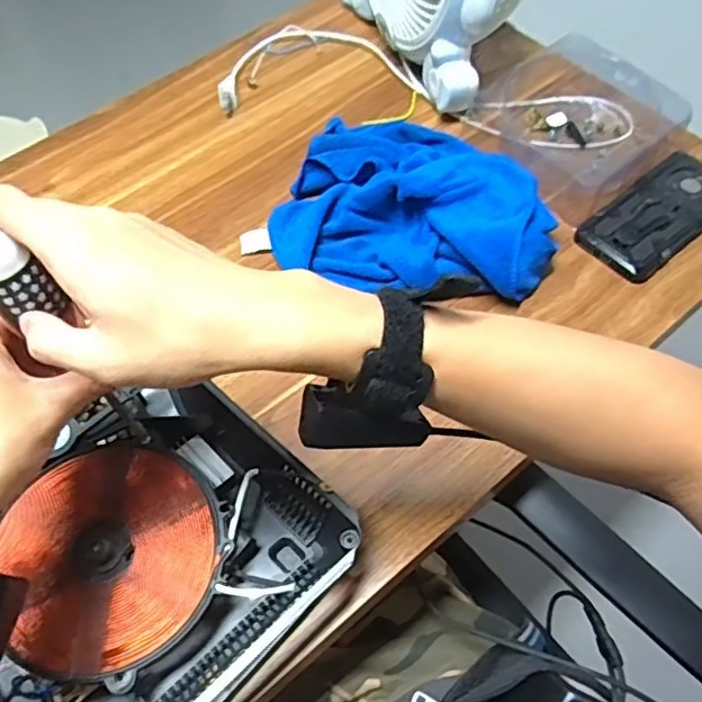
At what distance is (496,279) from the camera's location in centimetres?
57.3

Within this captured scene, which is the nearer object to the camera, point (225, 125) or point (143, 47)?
point (225, 125)

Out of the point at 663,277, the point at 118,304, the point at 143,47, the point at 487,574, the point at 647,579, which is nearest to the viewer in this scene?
the point at 118,304

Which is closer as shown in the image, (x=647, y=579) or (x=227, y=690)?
(x=227, y=690)

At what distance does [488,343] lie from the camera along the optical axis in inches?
12.67

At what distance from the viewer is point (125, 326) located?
294 mm

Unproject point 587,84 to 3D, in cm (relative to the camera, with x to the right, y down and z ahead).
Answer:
(26.6, -29.1, 76.8)

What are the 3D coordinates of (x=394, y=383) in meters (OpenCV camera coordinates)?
(0.021, 0.017, 0.313)

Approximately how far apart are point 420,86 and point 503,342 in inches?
21.42

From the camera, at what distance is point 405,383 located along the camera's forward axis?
31.2 cm

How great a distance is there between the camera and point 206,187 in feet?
2.32

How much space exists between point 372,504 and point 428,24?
0.51 metres

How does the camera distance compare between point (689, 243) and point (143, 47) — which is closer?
point (689, 243)

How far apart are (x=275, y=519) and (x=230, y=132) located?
1.489 ft

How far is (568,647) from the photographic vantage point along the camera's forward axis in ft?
2.22

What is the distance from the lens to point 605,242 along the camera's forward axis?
2.058ft

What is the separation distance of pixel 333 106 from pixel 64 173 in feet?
0.98

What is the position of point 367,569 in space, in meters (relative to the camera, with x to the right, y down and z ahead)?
(0.012, 0.163, 0.459)

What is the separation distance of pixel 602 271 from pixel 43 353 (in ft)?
1.64

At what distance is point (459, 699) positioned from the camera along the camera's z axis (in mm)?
474

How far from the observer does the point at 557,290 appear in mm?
606

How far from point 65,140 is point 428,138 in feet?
1.31

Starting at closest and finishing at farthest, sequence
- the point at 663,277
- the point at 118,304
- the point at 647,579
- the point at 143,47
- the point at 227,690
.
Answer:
1. the point at 118,304
2. the point at 227,690
3. the point at 647,579
4. the point at 663,277
5. the point at 143,47
